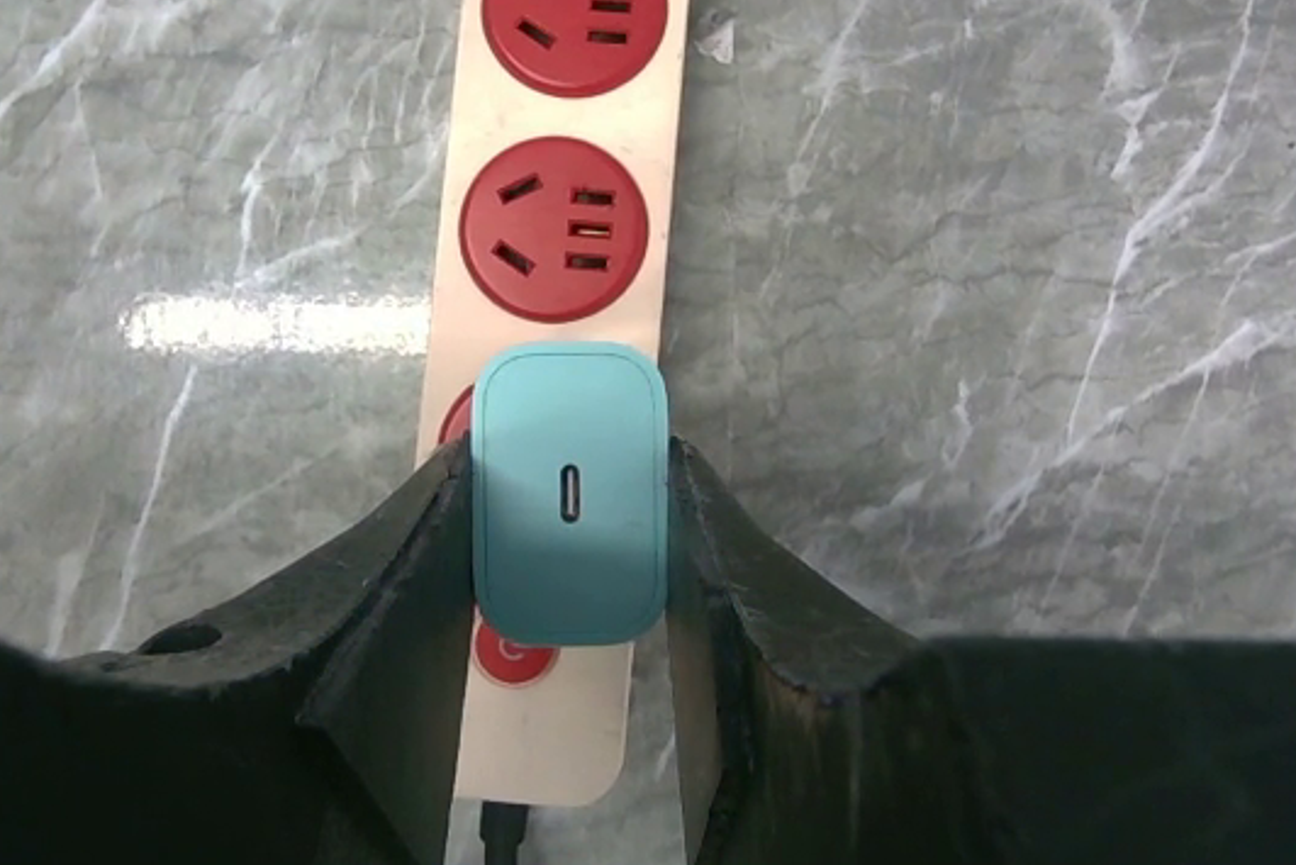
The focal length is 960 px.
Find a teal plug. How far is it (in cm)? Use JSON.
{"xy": [568, 415], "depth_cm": 13.2}
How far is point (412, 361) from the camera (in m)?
0.216
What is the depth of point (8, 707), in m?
0.041
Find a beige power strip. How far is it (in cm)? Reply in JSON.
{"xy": [542, 739], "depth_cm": 18.2}
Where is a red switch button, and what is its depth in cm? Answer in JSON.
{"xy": [503, 666], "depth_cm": 18.3}
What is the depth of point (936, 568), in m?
0.212
